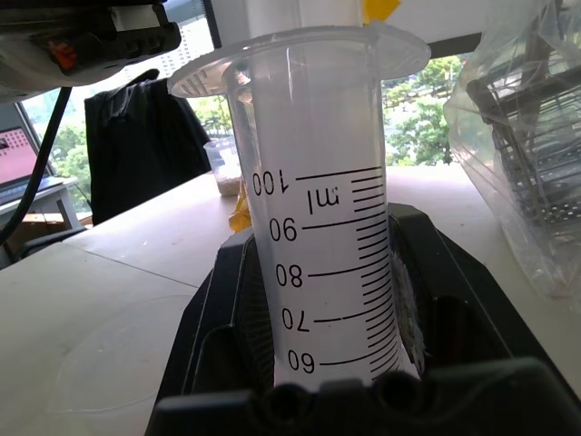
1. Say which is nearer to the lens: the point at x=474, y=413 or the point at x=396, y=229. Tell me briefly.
the point at x=474, y=413
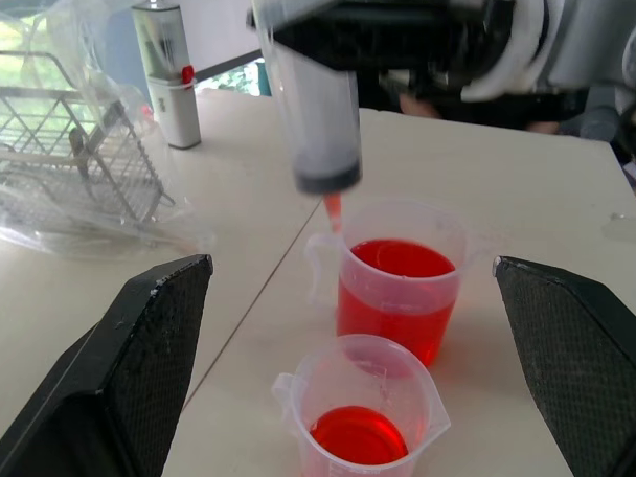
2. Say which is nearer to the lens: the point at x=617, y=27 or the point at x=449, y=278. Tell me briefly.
the point at x=617, y=27
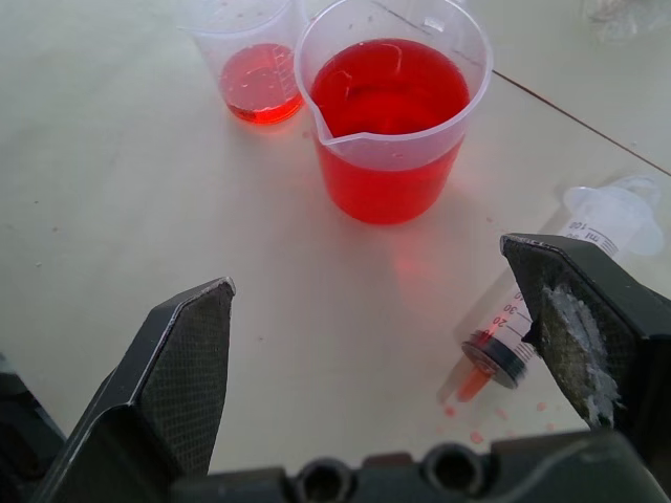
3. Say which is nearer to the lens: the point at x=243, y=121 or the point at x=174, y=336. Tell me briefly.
the point at x=174, y=336
